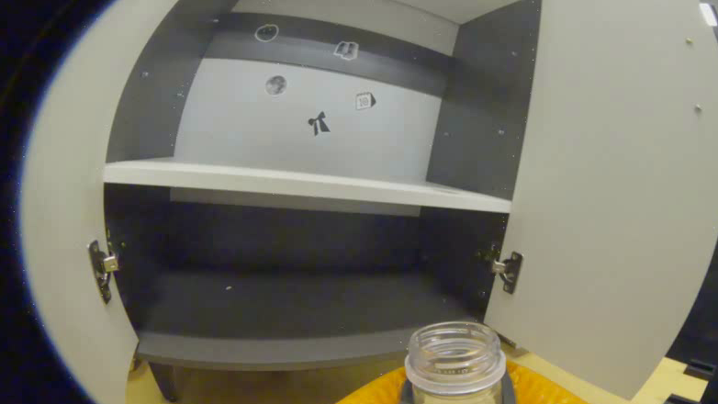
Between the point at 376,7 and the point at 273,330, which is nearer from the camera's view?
the point at 273,330

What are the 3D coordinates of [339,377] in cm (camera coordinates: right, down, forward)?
(-5.7, 32.5, 41.1)

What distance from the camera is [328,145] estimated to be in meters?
0.541

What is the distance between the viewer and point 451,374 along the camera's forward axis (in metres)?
0.091

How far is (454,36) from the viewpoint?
0.558 metres

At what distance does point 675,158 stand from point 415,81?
0.506 meters

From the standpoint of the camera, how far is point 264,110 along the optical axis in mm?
499

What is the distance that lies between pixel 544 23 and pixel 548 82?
0.453 feet

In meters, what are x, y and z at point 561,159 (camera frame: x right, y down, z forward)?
(0.231, -0.062, 0.279)

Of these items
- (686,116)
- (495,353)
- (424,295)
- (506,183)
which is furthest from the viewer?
(424,295)

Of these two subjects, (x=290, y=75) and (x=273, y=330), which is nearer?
(x=273, y=330)

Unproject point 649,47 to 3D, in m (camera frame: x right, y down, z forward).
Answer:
(0.286, -0.208, 0.153)

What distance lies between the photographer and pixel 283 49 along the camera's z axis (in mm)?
480

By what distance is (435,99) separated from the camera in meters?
0.579

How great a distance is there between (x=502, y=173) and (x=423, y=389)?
0.375 meters

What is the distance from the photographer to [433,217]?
1.796ft

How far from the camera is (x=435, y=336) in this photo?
0.112 meters

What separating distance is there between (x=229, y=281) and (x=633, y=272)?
0.554 metres

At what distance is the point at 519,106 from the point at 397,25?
1.169ft

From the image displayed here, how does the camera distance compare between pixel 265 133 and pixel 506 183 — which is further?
pixel 265 133

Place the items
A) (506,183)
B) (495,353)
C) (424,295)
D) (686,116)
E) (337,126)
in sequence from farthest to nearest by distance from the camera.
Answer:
(337,126)
(424,295)
(506,183)
(686,116)
(495,353)

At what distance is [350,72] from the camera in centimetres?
52.3

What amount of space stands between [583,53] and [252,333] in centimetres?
57.9
